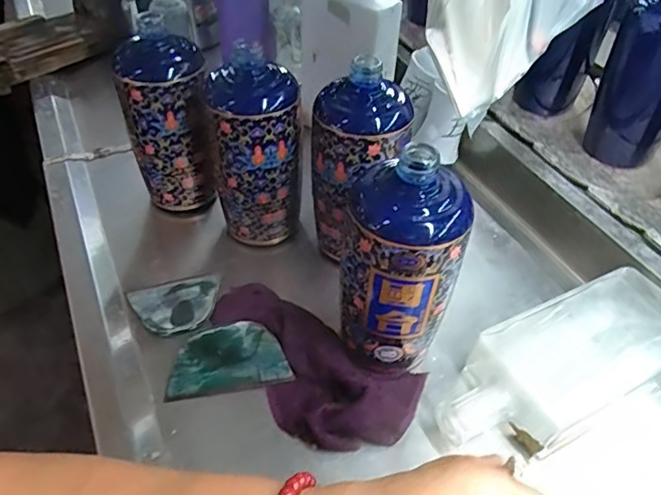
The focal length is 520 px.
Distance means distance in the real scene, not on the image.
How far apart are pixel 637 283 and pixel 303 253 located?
301 millimetres

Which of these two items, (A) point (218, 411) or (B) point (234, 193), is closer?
(A) point (218, 411)

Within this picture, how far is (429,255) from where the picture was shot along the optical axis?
31.8 centimetres

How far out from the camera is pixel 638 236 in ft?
1.620

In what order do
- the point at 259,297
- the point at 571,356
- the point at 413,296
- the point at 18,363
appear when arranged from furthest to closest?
the point at 18,363
the point at 259,297
the point at 571,356
the point at 413,296

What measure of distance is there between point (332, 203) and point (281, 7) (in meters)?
0.372

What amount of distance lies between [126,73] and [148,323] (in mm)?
222

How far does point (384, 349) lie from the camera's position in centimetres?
39.6

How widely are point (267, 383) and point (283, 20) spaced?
1.666ft

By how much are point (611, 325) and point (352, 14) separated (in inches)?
14.86

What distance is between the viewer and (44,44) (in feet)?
2.402

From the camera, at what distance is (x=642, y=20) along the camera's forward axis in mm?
498

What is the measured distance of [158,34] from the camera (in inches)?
17.91

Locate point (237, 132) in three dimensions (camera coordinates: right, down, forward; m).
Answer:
(-0.075, -0.093, 0.422)

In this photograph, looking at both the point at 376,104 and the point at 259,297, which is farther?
the point at 259,297

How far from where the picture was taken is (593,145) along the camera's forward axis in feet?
1.937

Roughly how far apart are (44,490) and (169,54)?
1.136ft

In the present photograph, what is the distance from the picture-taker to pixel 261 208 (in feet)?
1.570

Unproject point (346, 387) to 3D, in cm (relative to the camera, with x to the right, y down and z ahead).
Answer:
(1.2, 10.3, 38.6)

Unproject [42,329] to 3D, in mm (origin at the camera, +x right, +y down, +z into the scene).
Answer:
(-622, 176, 1126)

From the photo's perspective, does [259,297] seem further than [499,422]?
Yes

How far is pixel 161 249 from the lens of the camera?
1.874ft

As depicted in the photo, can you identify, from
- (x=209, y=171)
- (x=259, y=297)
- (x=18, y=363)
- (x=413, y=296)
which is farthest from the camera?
(x=18, y=363)
